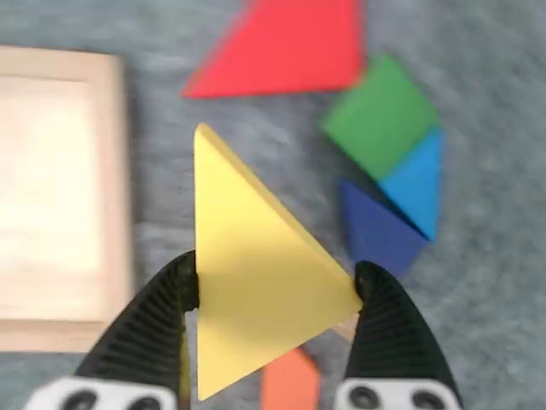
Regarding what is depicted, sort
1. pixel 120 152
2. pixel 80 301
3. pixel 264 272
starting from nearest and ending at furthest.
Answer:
pixel 264 272 → pixel 120 152 → pixel 80 301

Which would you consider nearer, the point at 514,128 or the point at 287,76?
the point at 287,76

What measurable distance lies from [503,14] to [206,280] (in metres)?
0.157

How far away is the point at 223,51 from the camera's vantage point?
0.143 m

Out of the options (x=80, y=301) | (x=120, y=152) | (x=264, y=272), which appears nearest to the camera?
(x=264, y=272)

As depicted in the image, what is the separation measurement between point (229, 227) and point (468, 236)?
122mm

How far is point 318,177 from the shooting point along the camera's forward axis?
166 millimetres

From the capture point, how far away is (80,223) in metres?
0.158

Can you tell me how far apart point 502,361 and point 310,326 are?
136 millimetres

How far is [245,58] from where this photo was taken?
0.473 feet

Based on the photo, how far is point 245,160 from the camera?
0.527 feet

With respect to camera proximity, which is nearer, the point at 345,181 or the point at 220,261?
the point at 220,261

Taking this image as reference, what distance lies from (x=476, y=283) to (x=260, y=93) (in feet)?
0.440

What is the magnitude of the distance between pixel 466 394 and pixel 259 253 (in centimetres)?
15.8

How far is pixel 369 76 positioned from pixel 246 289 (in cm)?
9.4

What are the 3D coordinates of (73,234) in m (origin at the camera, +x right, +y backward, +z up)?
(-0.086, -0.159, -0.012)

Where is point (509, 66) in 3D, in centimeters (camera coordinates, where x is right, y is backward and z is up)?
(9.6, -16.2, 5.9)

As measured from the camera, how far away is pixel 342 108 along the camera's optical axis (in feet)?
0.499

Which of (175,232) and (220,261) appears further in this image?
(175,232)

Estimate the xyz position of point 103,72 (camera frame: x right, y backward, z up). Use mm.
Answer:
(-65, -140, 48)

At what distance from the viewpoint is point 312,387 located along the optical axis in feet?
0.589

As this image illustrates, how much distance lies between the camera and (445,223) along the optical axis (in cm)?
17.6

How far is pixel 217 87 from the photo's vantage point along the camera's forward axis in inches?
5.74
